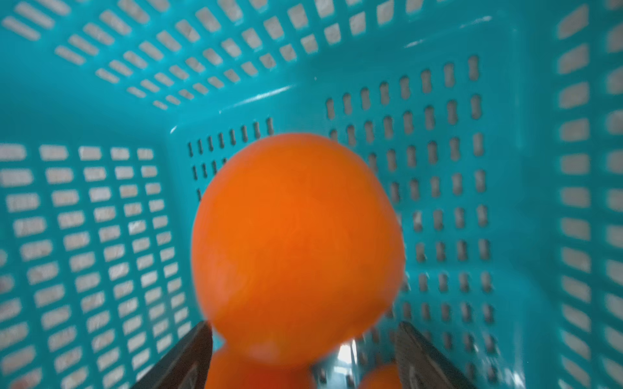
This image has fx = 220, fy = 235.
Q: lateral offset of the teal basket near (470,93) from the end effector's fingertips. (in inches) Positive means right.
+3.0

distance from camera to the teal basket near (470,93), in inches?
4.0

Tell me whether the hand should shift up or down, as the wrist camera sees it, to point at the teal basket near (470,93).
up

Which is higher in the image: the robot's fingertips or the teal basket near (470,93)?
the teal basket near (470,93)

